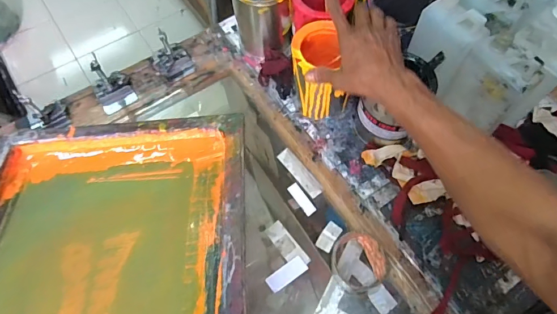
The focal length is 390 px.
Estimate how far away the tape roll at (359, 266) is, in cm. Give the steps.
Opposite edges: (358, 232), (358, 293)
Actual size ≈ 9.3 cm
Size in pixels = 293 - 232 = 61 px
Distance = focal length · actual size / size in pixels = 390 · 9.3 / 61 = 59.5 cm
